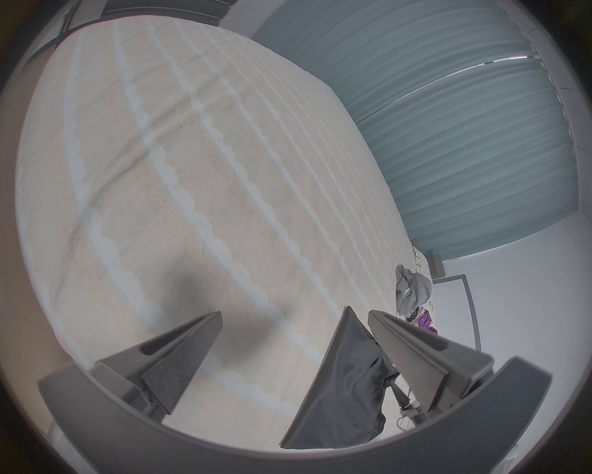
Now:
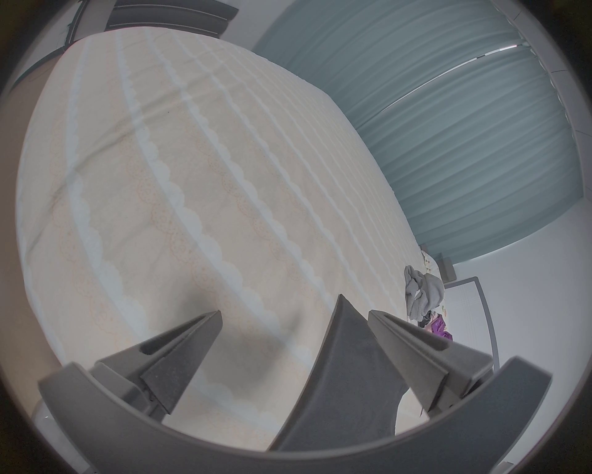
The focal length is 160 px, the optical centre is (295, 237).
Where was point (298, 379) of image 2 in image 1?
[309, 372]
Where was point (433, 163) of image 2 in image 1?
[430, 163]
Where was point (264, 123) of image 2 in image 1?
[275, 133]
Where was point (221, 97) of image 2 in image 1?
[232, 104]
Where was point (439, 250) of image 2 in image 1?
[429, 246]
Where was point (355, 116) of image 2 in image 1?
[356, 110]
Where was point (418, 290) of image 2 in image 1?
[408, 288]
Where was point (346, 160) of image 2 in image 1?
[348, 163]
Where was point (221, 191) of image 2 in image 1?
[243, 216]
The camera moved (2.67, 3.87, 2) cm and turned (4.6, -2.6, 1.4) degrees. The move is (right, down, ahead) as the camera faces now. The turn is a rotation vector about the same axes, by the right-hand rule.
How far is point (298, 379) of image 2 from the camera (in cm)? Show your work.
Same point in image 1: (309, 372)
Lens distortion: too large to triangulate
Depth by eye ≈ 13.0 cm
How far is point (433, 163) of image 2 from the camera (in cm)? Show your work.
Same point in image 1: (430, 163)
Lens distortion: too large to triangulate
Depth by eye ≈ 102.6 cm
